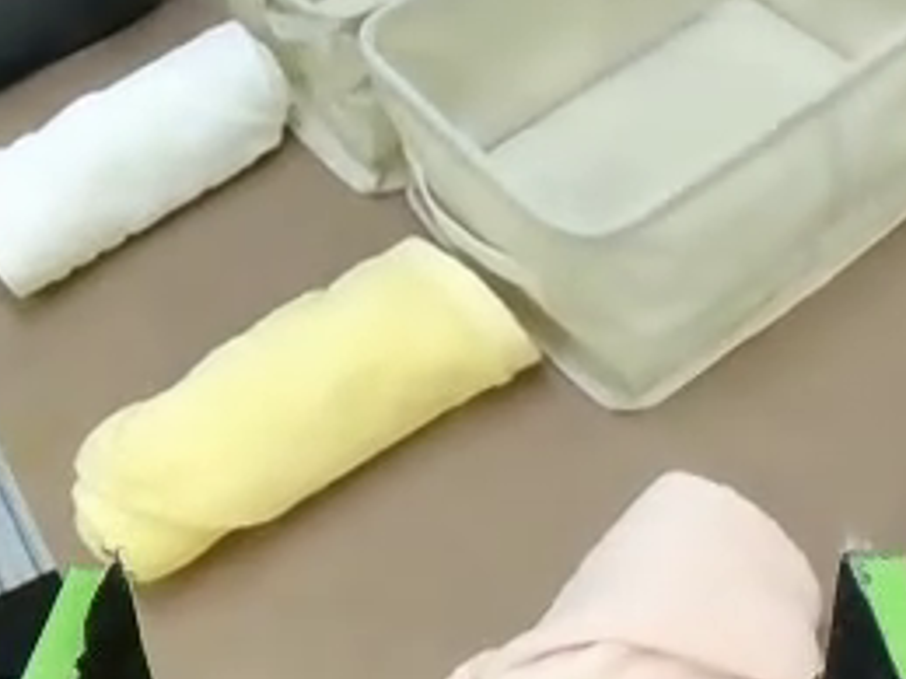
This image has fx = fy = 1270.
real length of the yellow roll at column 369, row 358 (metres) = 0.230
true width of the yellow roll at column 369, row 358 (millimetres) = 84
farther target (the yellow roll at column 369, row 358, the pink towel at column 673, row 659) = yellow roll
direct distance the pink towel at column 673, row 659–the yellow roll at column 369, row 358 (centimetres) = 21.5
